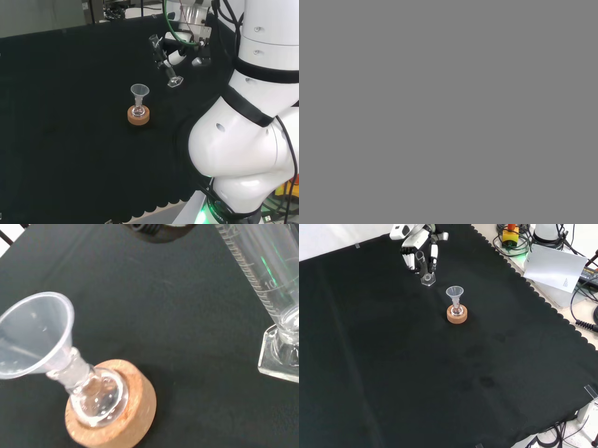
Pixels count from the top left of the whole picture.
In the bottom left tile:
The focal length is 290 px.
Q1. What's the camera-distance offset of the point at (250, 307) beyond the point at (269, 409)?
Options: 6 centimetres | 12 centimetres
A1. 6 centimetres

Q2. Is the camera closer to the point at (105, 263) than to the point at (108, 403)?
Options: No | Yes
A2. No

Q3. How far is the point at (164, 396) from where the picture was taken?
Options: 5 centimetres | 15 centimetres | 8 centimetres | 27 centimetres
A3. 27 centimetres

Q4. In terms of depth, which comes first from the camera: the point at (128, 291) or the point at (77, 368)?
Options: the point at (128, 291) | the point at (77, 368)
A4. the point at (77, 368)

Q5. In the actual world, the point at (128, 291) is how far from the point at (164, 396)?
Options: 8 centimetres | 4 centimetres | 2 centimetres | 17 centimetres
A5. 17 centimetres

